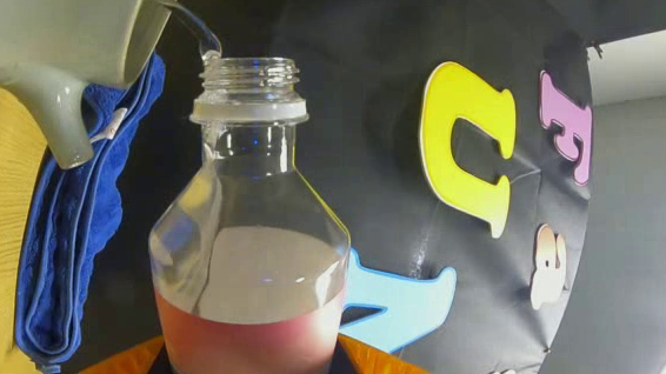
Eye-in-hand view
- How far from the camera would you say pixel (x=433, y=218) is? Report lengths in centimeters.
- Approximately 69.0 cm.
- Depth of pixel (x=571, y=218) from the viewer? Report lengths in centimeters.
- Approximately 105.0 cm.
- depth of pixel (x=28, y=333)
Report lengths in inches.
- Approximately 7.8 in.
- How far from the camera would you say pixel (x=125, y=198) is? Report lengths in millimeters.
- Approximately 443 mm.
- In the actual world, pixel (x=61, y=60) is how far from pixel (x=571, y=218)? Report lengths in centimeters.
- Approximately 131.0 cm.
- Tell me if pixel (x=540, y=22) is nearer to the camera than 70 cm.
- No.
